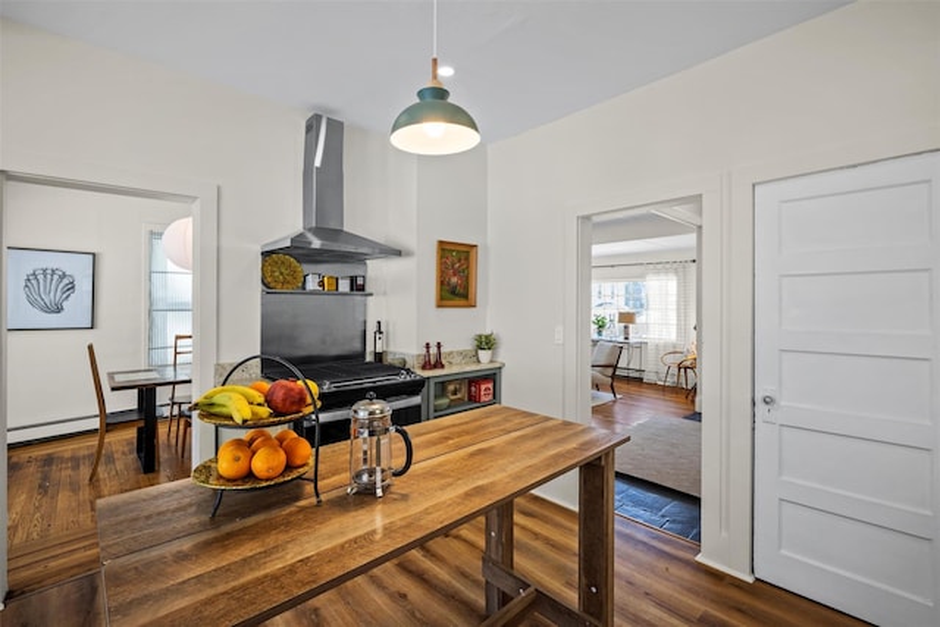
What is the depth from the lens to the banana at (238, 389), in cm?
113.7
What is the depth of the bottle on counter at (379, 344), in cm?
357.0
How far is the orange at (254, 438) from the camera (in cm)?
116.8
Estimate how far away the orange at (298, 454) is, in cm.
114.3
